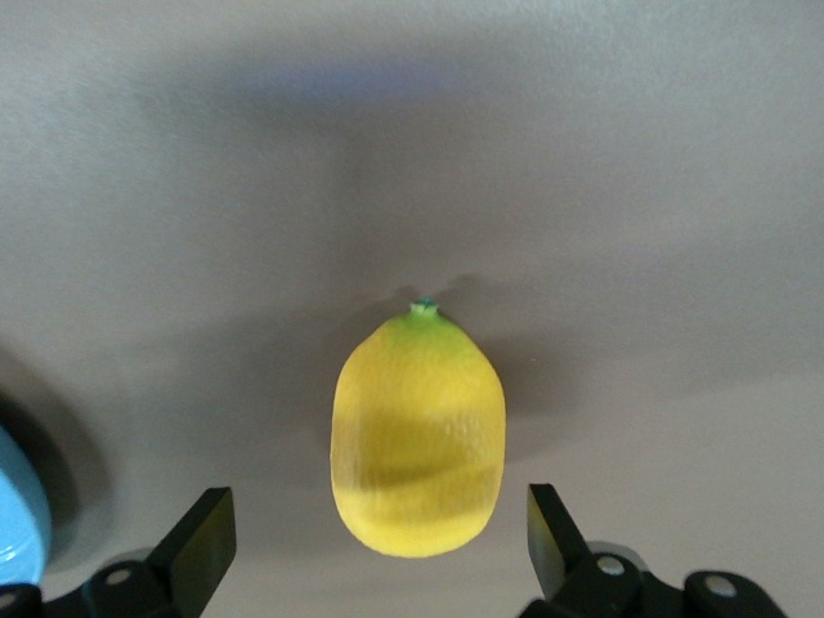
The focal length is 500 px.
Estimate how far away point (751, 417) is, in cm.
19.9
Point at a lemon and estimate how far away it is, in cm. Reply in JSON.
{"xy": [419, 415], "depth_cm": 15.0}
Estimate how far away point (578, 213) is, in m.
0.166
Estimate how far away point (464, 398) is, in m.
0.158
